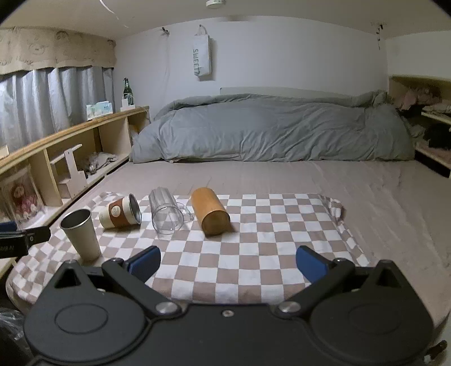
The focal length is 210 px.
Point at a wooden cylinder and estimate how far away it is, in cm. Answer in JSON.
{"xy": [213, 219], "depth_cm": 45.7}
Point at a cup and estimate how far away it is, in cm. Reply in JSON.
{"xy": [88, 248], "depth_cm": 37.6}
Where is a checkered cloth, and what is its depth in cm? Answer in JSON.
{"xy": [249, 265], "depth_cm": 38.8}
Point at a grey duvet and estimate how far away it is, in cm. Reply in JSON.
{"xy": [248, 127], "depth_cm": 115.9}
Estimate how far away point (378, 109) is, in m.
1.19
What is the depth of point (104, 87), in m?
1.25
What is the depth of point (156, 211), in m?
0.48
